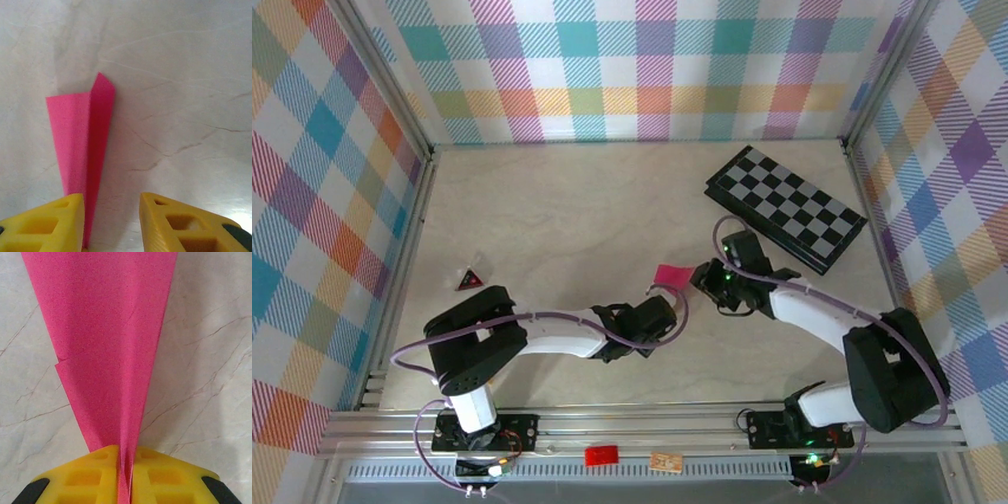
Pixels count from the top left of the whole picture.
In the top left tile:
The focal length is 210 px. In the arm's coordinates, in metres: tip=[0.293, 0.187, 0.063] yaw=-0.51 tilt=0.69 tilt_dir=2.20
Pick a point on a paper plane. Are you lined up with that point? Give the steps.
Paper plane: at (82, 142)
Where the gripper would land if lowered straight down: (159, 168)
Gap right in the picture: about -0.064 m
Gap up in the picture: about 0.008 m
Picture right, in the arm's axes = (cos(yaw), sin(yaw)) = (cos(-0.51), sin(-0.51)) = (0.873, -0.488)
Picture up, in the arm's axes = (-sin(yaw), cos(yaw)) = (0.488, 0.873)
Move = gap right * picture right + gap up * picture up = -0.064 * (0.873, -0.488) + 0.008 * (0.488, 0.873) = (-0.052, 0.038) m
Target = tip + move = (0.293, 0.187) + (-0.052, 0.038) = (0.241, 0.225) m
Distance to move = sqrt((-0.052)^2 + 0.038^2) = 0.064 m
Lined up (within 0.02 m)? 0.064 >= 0.02, so no
